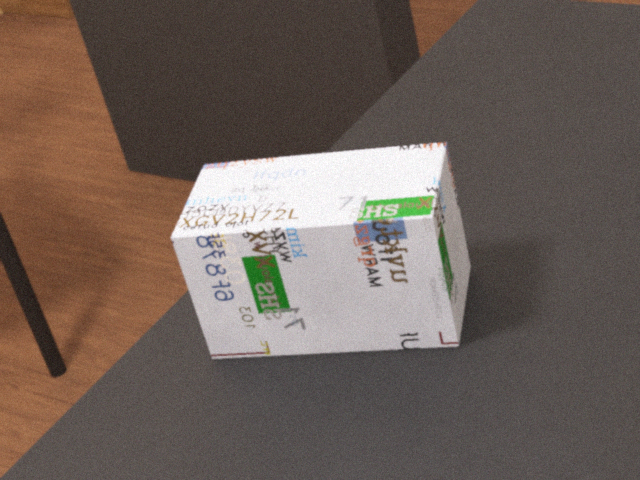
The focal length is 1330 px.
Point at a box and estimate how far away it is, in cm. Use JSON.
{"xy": [326, 253], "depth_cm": 60.5}
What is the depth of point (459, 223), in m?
0.650
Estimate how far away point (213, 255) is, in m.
0.618
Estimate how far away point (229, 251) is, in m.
0.615
